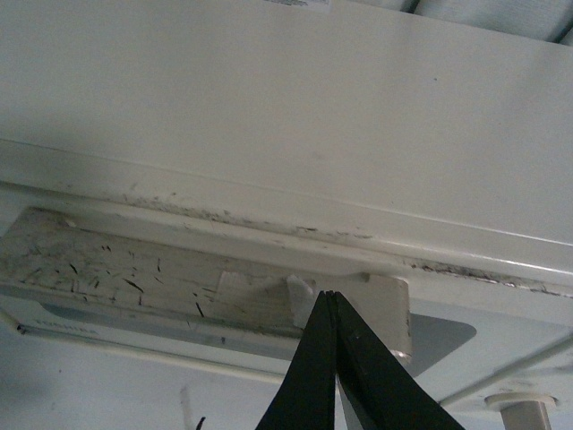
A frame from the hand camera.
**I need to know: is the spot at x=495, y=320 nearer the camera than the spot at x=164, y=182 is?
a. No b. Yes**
a. No

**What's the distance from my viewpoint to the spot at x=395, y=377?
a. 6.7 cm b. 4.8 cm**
a. 6.7 cm

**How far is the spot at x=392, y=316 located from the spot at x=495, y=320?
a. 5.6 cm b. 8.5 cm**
a. 5.6 cm

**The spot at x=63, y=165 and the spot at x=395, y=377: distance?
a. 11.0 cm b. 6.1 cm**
a. 11.0 cm

